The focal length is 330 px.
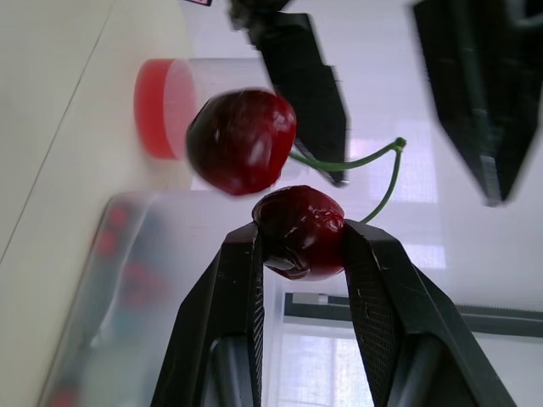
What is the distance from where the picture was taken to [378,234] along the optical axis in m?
0.084

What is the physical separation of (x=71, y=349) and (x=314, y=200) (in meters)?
0.353

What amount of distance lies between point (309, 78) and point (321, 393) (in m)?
0.731

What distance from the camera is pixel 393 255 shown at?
2.85 inches

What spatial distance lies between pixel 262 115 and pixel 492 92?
0.193 ft

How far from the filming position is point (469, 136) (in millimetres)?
90

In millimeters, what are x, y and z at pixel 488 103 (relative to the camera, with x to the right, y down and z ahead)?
(55, -26, 84)

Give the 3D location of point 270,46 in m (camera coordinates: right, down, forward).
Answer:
(-0.001, -0.066, 0.137)

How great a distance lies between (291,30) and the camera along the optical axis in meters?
0.136

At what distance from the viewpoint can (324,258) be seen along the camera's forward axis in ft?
0.302

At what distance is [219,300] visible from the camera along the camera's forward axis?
0.063 meters

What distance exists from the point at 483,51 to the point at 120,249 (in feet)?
1.256

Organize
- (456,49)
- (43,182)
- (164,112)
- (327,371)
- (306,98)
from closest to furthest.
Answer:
1. (456,49)
2. (306,98)
3. (43,182)
4. (164,112)
5. (327,371)

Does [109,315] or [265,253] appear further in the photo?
[109,315]

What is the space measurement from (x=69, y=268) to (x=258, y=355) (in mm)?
358

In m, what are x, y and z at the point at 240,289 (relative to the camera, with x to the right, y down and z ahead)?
(-0.006, 0.017, 0.065)

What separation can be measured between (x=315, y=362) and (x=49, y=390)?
53.0cm

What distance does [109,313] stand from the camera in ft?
1.135

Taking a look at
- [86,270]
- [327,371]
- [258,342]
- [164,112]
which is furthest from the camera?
[327,371]

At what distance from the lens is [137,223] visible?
391mm

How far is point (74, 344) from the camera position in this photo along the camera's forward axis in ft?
1.095

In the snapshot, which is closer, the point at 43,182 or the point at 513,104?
the point at 513,104
